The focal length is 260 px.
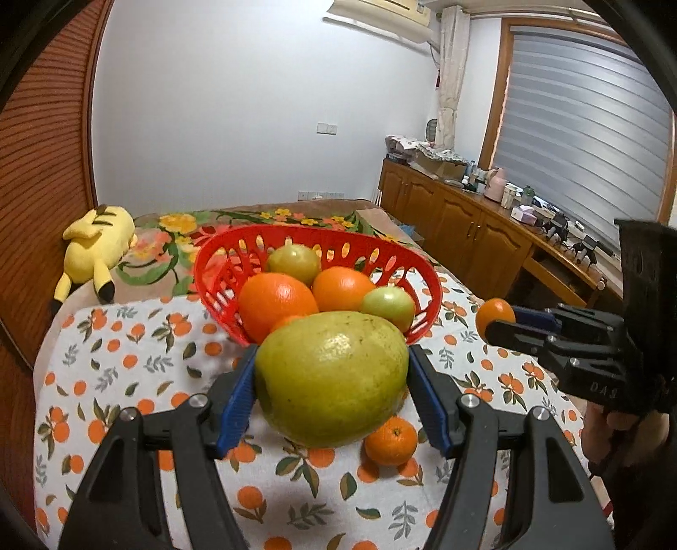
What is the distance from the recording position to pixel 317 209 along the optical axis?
4.628ft

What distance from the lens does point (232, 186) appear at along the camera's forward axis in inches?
73.29

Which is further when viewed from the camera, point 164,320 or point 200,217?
point 200,217

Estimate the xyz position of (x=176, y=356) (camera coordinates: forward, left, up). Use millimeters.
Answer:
(243, 179, -84)

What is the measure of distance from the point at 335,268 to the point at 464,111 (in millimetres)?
2268

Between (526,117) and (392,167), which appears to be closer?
(526,117)

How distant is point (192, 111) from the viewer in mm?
1367

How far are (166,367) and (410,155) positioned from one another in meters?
2.155

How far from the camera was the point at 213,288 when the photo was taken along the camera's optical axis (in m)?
0.238

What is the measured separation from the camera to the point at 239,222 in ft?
3.831

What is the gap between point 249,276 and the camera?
1.020 ft

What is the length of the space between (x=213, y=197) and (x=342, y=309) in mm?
1991

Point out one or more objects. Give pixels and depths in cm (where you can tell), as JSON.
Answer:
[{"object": "red basket", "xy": [220, 279], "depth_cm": 26.2}, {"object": "yellow plush toy", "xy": [97, 250]}, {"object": "large yellow-green pear", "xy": [332, 377], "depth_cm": 8.1}, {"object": "orange-patterned tablecloth", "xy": [127, 381], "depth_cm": 19.7}, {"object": "small orange", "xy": [390, 440], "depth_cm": 17.8}]

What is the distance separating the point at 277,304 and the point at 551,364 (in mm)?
224

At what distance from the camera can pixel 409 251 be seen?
0.311 meters

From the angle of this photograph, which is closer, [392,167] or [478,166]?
[478,166]

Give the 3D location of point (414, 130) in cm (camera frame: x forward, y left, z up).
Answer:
(211.5, -75.4, 145.4)

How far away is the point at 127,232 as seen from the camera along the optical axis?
0.762m
